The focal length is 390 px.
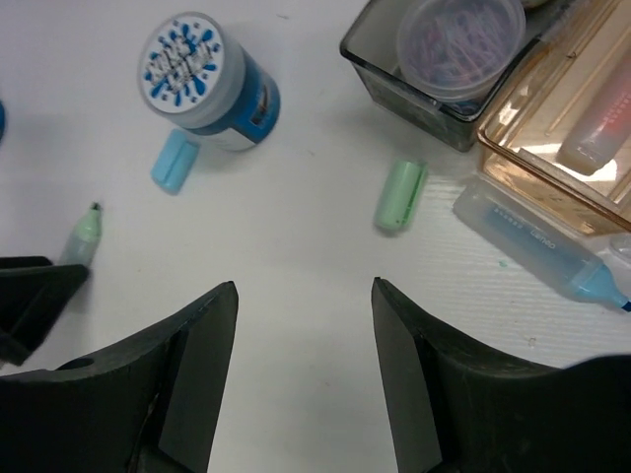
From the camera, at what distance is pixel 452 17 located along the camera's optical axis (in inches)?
7.23

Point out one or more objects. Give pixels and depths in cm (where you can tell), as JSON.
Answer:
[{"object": "dark grey bin", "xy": [394, 83], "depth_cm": 18.2}, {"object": "clear round tub", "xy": [459, 29]}, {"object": "green cap", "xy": [402, 194], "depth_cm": 22.4}, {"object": "blue-and-white topped roll", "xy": [198, 64], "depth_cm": 21.7}, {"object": "blue cap", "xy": [174, 162], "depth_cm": 28.3}, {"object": "blue-tipped highlighter", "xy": [537, 245], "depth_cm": 20.5}]

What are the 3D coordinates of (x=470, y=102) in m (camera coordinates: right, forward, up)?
(0.069, 0.174, 0.062)

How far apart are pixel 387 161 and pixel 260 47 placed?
13.2 cm

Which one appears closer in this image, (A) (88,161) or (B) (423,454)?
(B) (423,454)

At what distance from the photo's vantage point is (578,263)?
19.7cm

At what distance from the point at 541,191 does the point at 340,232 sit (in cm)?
11.6

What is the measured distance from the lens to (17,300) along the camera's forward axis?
0.865 feet

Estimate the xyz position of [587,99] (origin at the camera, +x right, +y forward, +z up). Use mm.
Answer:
(143, 204, 75)

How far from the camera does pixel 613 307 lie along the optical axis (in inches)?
7.92

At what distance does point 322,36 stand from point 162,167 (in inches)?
5.82

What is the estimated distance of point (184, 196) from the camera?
29.6 centimetres

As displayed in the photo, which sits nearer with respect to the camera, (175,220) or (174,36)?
(174,36)

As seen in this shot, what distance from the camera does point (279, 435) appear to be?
0.254 metres

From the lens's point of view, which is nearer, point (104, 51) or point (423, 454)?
point (423, 454)

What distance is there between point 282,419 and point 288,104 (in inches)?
8.42

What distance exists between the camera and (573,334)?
0.206 m

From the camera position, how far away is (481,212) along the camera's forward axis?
21.9 cm
